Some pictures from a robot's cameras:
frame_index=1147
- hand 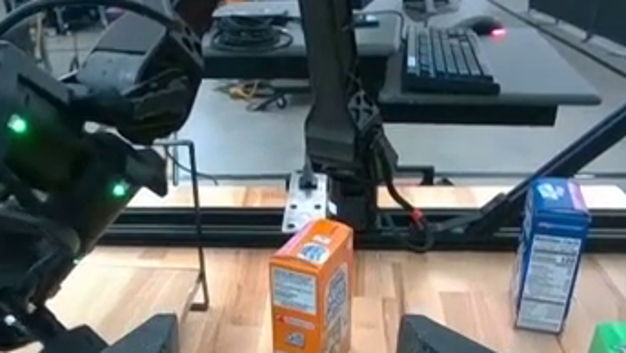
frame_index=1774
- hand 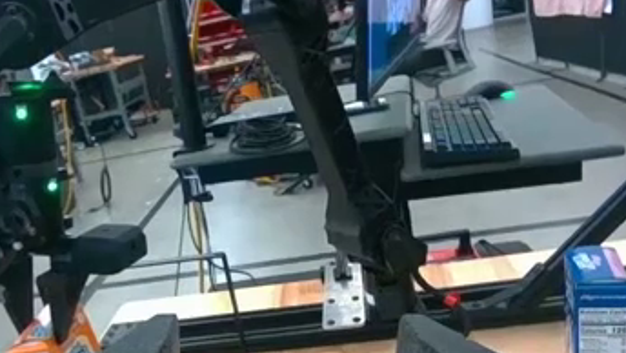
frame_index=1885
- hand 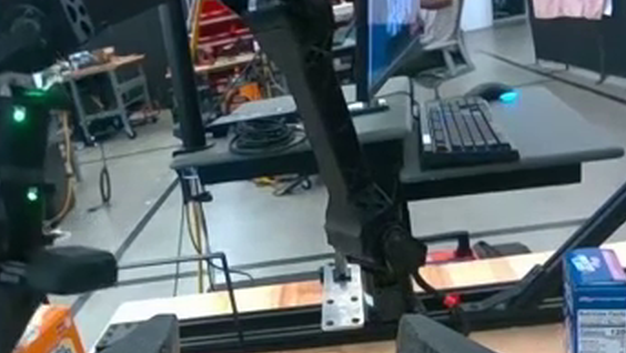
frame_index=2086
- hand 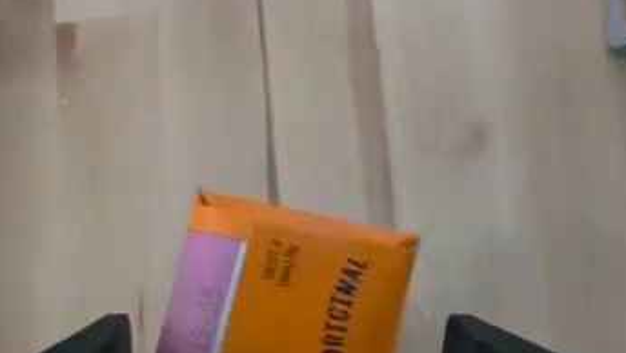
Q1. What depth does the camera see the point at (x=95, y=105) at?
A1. 9.2 inches

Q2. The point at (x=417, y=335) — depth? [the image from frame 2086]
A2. 8.5 inches

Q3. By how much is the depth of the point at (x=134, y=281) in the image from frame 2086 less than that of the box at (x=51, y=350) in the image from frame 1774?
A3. 9.4 inches

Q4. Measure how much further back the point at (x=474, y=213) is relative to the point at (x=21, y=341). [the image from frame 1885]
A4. 108.1 inches

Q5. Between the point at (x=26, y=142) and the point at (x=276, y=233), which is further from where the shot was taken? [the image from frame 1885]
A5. the point at (x=276, y=233)

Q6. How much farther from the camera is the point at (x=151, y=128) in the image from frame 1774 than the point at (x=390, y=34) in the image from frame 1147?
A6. 189.5 inches

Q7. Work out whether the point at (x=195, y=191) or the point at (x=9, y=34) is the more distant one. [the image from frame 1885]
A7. the point at (x=195, y=191)

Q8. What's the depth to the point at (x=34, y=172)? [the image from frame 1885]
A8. 16.6 inches

